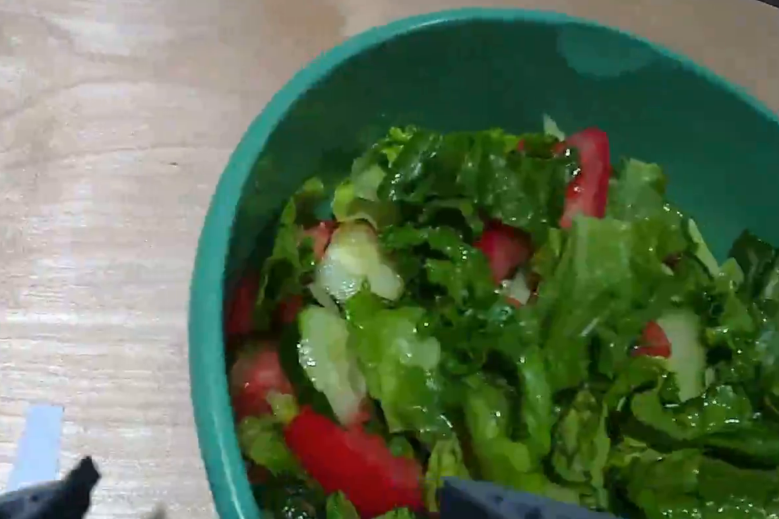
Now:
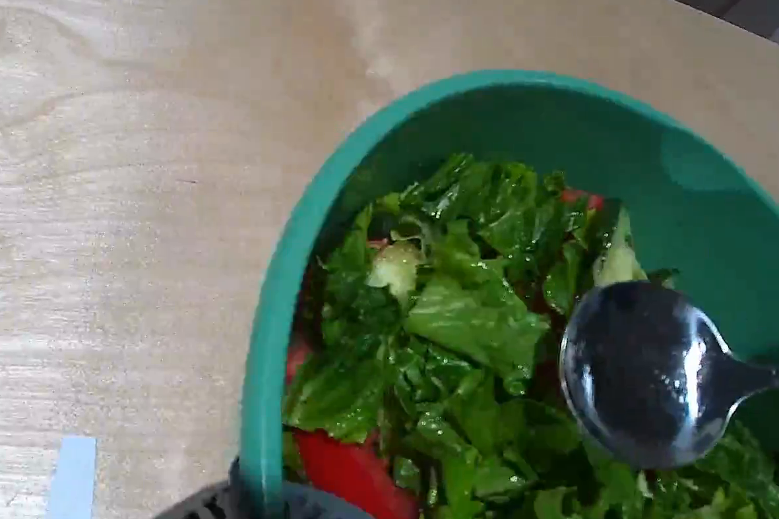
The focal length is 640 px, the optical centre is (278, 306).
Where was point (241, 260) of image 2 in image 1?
hidden
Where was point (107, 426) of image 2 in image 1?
[76, 396]
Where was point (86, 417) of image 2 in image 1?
[55, 387]
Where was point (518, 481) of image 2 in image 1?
moved
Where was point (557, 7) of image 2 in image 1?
out of view
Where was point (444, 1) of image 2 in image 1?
out of view
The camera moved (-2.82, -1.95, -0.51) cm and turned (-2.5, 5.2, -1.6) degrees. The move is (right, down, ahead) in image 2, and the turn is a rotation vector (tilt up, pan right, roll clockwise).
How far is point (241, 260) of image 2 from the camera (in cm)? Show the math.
Match in image 1: hidden, so can't triangulate
Depth by eye ≈ 23.4 cm
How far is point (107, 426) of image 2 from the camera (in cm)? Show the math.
Match in image 1: (76, 396)
Lens distortion: small
With the camera's turn undone = (76, 396) rotated by (2.5, -5.2, 1.6) degrees = (9, 364)
Shift in x = 9 - 107 = -98 px
Pixels from centre = 9 - 278 = -269 px
Depth = (focal length · move right - pixels from centre · move ahead) / shift = (640 · (-2.82) - (-269) · (-0.51)) / (-98) = (-1804.8 - 137.19) / (-98) = -1941.99 / (-98) = 19.8 cm
